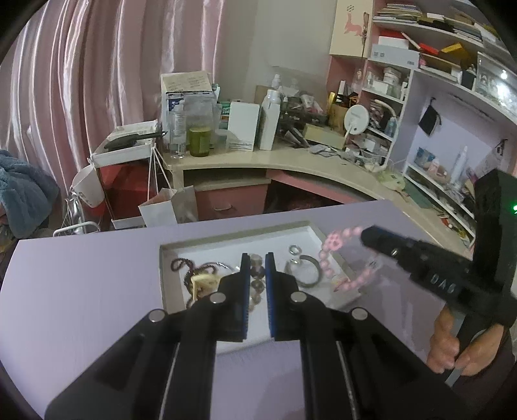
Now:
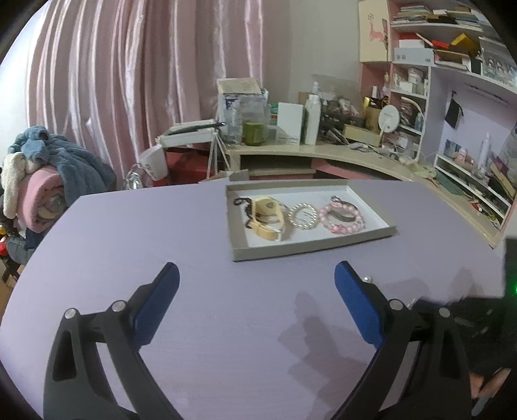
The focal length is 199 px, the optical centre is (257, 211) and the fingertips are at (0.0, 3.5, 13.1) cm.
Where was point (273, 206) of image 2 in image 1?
[217, 284]
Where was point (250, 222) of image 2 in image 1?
[191, 302]
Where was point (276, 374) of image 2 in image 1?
out of view
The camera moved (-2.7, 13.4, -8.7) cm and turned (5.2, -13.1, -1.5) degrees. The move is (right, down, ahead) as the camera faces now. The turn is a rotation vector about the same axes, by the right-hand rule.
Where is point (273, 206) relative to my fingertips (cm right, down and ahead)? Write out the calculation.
Match in image 1: (217, 284)
Lens distortion: small
With the camera's turn undone = (217, 284) rotated by (-5.2, 13.1, 1.5) degrees = (260, 303)
Shift in y = 303 - 206 = 97 px
Pixels from centre = 303 - 211 = 92 px
Depth = (focal length * move down - pixels from centre * move ahead) / shift = (199 * 13.4 - 92 * (-8.7)) / 97 = (2666.6 - (-800.4)) / 97 = 3467 / 97 = 35.7 cm
Right of the camera = (x - centre x) * depth / focal length = (273 - 257) * 35.7 / 199 = 2.9 cm
Down from the camera = (y - centre y) * depth / focal length = (206 - 211) * 35.7 / 199 = -0.9 cm
Offset = (right, down, depth) - fingertips = (2.9, -0.9, 35.7) - (0.0, 3.5, 13.1) = (2.9, -4.4, 22.6) cm
Would the fingertips close on that exact spot? no
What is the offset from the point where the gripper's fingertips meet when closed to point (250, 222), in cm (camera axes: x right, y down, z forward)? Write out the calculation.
Match in image 1: (191, 302)
Lens distortion: too large to triangulate
Estimated depth: about 31.8 cm
Right of the camera = (x - centre x) * depth / focal length = (250 - 257) * 31.8 / 199 = -1.1 cm
Down from the camera = (y - centre y) * depth / focal length = (222 - 211) * 31.8 / 199 = 1.8 cm
Offset = (right, down, depth) - fingertips = (-1.1, 1.8, 31.8) - (0.0, 3.5, 13.1) = (-1.1, -1.7, 18.7) cm
Would the fingertips close on that exact spot? no
